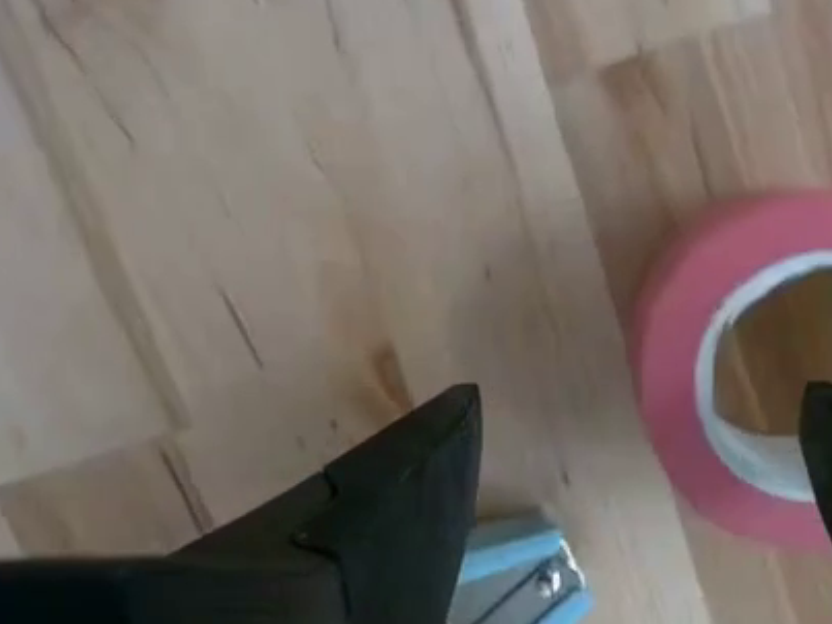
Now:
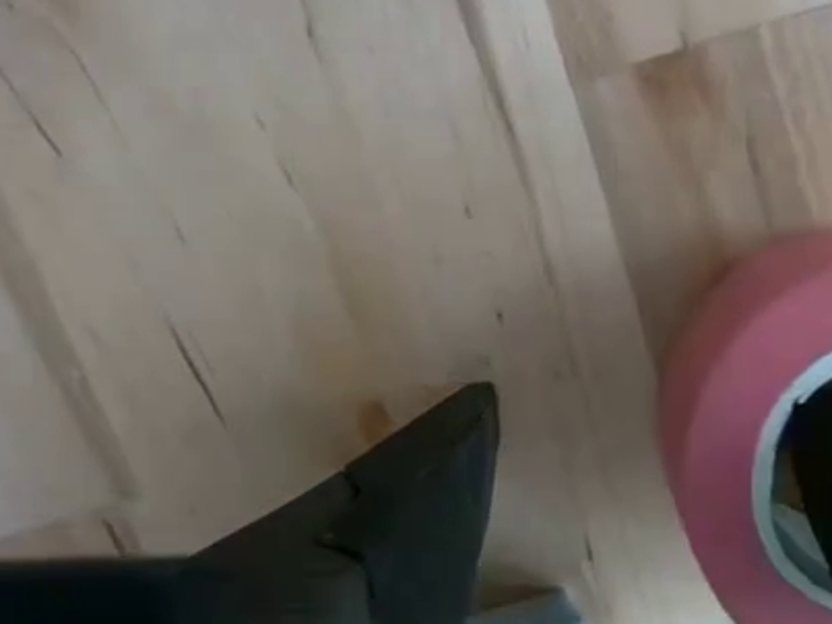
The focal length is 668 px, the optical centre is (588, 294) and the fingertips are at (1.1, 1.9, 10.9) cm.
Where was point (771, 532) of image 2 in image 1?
[716, 434]
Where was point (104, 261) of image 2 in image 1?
[166, 230]
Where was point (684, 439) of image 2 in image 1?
[633, 359]
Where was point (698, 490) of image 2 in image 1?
[655, 405]
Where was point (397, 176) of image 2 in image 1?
[406, 162]
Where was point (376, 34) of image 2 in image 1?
[391, 46]
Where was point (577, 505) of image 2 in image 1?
[554, 437]
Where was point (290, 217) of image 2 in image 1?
[317, 195]
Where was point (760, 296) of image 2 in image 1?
[696, 239]
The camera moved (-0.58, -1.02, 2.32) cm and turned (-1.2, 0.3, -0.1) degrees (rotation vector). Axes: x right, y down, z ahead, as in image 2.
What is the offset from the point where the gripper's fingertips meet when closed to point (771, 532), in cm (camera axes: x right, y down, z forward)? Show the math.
In image 1: (716, 434)
Lens distortion: small
Without the rotation = (716, 434) rotated by (1.2, -0.3, 0.1) degrees = (712, 420)
Parallax in y = 420 − 532 = -112 px
Pixels from centre = 420 − 294 = 126 px
Depth = (focal length × move down − pixels from centre × move ahead) / parallax = (668 × (-1.02) − 126 × 2.32) / (-112) = (-681.36 − 292.32) / (-112) = -973.68 / (-112) = 8.7 cm
Right of the camera = (x − centre x) × depth / focal length = (771 − 588) × 8.7 / 668 = 2.4 cm
Down from the camera = (y − centre y) × depth / focal length = (532 − 294) × 8.7 / 668 = 3.1 cm
Offset = (right, down, depth) − fingertips = (2.4, 3.1, 8.7) − (1.1, 1.9, 10.9) = (1.3, 1.2, -2.2) cm
Would closing now pinch that exact spot? maybe
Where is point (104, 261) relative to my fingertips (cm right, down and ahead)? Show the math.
In image 1: (166, 230)
Lens distortion: small
Without the rotation = (166, 230) rotated by (1.2, -0.3, 0.1) degrees = (160, 215)
Parallax in x = 160 − 104 = 56 px
Pixels from centre = 160 − 588 = -428 px
Depth = (focal length × move right − pixels from centre × move ahead) / parallax = (668 × (-0.58) − (-428) × 2.32) / 56 = (-387.44 − (-992.96)) / 56 = 605.52 / 56 = 10.8 cm
Right of the camera = (x − centre x) × depth / focal length = (104 − 588) × 10.8 / 668 = -7.8 cm
Down from the camera = (y − centre y) × depth / focal length = (261 − 294) × 10.8 / 668 = -0.5 cm
Offset = (right, down, depth) − fingertips = (-7.8, -0.5, 10.8) − (1.1, 1.9, 10.9) = (-8.9, -2.4, -0.1) cm
Would closing now pinch that exact spot? no
